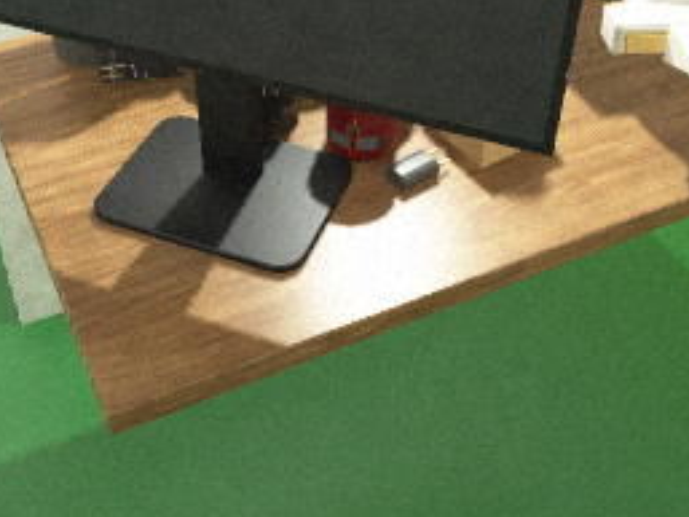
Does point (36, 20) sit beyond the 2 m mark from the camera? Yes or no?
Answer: No.
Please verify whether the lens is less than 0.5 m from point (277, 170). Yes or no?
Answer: No.
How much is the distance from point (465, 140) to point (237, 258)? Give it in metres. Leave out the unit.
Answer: 0.274
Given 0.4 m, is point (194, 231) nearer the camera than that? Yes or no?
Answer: No.
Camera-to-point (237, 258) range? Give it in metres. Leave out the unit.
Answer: 0.943
